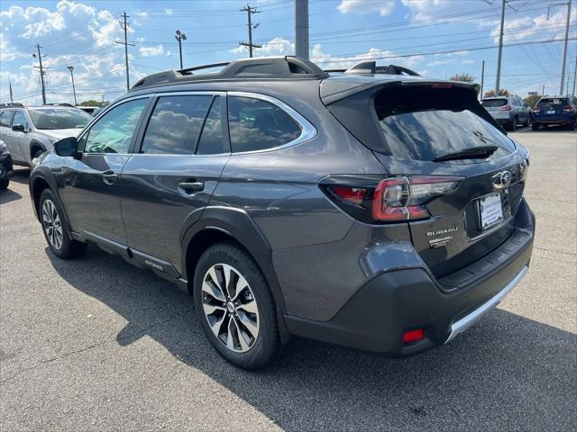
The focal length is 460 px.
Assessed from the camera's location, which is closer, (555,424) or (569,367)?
(555,424)

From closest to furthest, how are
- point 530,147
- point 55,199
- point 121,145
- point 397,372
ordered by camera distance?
point 397,372 < point 121,145 < point 55,199 < point 530,147

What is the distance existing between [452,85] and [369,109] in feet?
2.62

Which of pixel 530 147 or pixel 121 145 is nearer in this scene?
pixel 121 145

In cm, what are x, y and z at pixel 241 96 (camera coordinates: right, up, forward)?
(-30, 76, 289)

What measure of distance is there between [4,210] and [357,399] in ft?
24.4

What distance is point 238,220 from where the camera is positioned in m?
2.61

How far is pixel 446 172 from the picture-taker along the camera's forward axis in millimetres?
2305

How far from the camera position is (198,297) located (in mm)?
3102

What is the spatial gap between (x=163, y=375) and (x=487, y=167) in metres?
2.31

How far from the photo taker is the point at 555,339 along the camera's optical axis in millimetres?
3221

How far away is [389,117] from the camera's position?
7.94ft

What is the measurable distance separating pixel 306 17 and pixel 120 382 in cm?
754

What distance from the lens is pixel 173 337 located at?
336 cm

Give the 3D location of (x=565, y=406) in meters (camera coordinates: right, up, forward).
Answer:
(1.54, -1.06, 2.54)

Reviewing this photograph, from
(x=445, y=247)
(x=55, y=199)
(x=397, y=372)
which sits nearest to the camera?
(x=445, y=247)

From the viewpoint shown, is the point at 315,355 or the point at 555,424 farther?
the point at 315,355

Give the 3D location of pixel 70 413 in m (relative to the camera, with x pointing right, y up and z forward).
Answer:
(-1.22, -1.11, 2.56)

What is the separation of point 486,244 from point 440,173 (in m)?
0.71

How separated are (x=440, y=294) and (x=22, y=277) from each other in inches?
163

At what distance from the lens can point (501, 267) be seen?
8.74 ft

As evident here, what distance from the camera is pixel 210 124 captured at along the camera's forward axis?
3.04m

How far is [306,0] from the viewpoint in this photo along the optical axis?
27.7 ft
